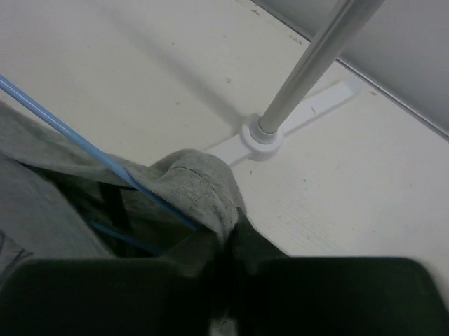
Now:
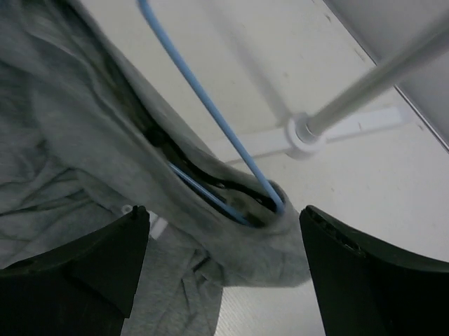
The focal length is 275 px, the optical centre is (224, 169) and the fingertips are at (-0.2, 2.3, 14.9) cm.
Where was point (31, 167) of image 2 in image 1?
out of view
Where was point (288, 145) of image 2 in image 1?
[248, 150]
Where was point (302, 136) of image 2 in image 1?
[258, 138]
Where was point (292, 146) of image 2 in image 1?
[251, 150]
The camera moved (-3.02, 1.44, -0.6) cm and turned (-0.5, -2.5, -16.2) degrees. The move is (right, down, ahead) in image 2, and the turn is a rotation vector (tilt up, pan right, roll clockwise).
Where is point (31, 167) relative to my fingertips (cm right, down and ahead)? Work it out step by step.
In image 1: out of view, so can't triangulate
Estimated depth ≈ 25.5 cm
Right of the camera = (x − centre x) × depth / focal length = (31 − 224) × 25.5 / 275 = -17.9 cm
Down from the camera = (y − centre y) × depth / focal length = (167 − 169) × 25.5 / 275 = -0.2 cm
From the fingertips = (right, down, depth) − fingertips = (-17.9, -0.2, 25.5) − (-0.2, 2.3, 14.9) = (-17.7, -2.5, 10.6) cm
Would closing now pinch that exact spot? no
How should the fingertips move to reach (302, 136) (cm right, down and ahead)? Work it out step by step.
In image 1: (258, 138)
Lens distortion: small
Corrected for the turn = (258, 138) rotated by (0.5, 2.5, 16.2) degrees = (278, 148)
Disparity in x = 278 − 302 = -24 px
Pixels from centre = 278 − 224 = 54 px
Depth = (focal length × move right − pixels from centre × move ahead) / disparity = (275 × (-3.02) − 54 × (-0.6)) / (-24) = (-830.5 − (-32.4)) / (-24) = -798.1 / (-24) = 33.3 cm
Right of the camera = (x − centre x) × depth / focal length = (302 − 224) × 33.3 / 275 = 9.4 cm
Down from the camera = (y − centre y) × depth / focal length = (136 − 169) × 33.3 / 275 = -4.0 cm
From the fingertips = (right, down, depth) − fingertips = (9.4, -4.0, 33.3) − (-0.2, 2.3, 14.9) = (9.6, -6.3, 18.4) cm
Would closing now pinch that exact spot? no
